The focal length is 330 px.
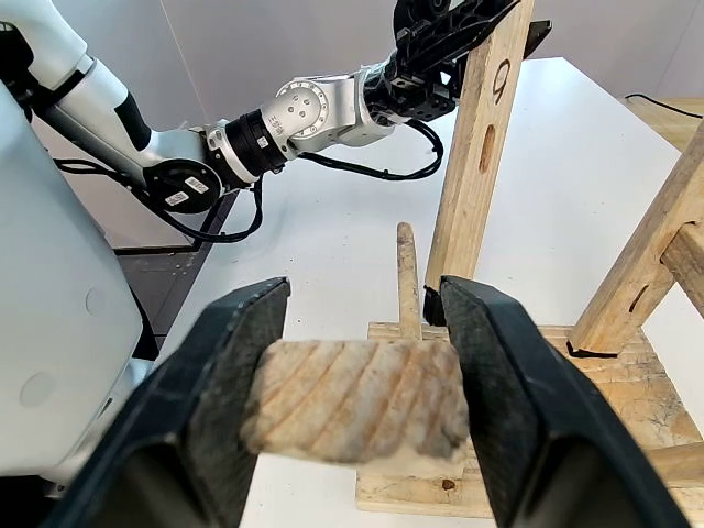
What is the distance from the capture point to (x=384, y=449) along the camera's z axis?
0.207 ft

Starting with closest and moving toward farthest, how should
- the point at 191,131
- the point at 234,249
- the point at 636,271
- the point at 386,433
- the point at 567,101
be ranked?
1. the point at 386,433
2. the point at 636,271
3. the point at 191,131
4. the point at 234,249
5. the point at 567,101

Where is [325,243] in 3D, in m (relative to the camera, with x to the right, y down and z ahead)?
(-0.044, -0.042, 0.440)

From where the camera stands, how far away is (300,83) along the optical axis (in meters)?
0.324

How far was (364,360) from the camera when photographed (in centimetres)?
7.3

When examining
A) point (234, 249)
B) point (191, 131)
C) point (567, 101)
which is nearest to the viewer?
point (191, 131)

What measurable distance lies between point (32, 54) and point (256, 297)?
0.315 m

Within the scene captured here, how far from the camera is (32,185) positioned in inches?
8.35

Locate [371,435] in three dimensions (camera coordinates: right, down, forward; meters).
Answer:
(0.002, 0.031, 0.064)

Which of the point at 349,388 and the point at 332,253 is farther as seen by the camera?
the point at 332,253

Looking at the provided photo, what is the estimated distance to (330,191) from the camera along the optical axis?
524 millimetres

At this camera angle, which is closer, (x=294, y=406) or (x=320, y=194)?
(x=294, y=406)

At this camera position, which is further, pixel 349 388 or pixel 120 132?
pixel 120 132

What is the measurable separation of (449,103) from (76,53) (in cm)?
29.7

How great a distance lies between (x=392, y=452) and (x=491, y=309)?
3.4cm

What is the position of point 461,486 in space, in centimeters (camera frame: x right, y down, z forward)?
(6.9, 14.2, 22.4)

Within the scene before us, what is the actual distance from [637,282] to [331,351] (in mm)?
255

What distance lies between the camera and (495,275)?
1.231ft

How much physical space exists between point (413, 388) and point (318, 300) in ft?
1.013

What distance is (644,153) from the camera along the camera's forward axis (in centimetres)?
51.6

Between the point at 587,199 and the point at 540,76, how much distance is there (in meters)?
0.495

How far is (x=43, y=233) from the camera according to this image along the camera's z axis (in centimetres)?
21.8

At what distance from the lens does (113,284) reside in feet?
0.888
